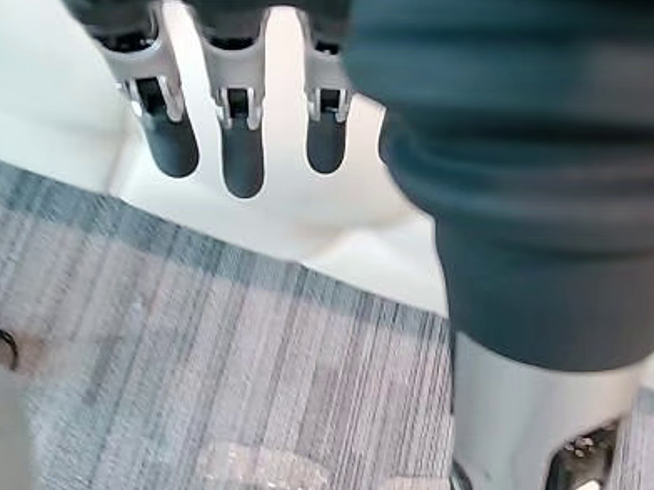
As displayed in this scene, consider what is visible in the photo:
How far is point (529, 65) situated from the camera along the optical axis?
51 mm

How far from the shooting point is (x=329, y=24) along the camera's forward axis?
4.63 inches

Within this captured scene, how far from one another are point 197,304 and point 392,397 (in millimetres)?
285

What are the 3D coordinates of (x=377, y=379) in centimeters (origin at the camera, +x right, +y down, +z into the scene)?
(6.7, 17.6, 65.1)

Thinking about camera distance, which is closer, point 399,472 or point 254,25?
point 254,25

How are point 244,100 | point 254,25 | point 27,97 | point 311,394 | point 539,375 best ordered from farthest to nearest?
point 311,394 > point 27,97 > point 244,100 > point 254,25 > point 539,375

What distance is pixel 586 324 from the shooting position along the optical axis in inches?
2.61

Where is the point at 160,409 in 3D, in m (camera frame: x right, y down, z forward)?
(-0.180, 0.178, 0.534)

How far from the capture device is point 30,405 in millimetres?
483

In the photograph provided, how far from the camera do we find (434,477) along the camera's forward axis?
66.9 cm

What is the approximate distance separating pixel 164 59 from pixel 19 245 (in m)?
0.45

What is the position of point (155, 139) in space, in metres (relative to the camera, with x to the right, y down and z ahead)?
(-0.052, -0.032, 0.155)

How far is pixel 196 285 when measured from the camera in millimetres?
569

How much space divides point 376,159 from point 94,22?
8.83 inches

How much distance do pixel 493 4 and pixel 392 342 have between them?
25.24 inches

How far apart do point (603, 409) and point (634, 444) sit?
0.87m

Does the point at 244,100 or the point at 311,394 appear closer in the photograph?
the point at 244,100

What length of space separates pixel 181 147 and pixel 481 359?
0.12 m

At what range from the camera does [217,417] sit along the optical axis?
559 millimetres

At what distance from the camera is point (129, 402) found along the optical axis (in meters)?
0.52

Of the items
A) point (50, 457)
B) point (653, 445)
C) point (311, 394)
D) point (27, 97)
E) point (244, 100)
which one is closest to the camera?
point (244, 100)

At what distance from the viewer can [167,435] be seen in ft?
1.75

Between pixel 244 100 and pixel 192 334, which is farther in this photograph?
pixel 192 334
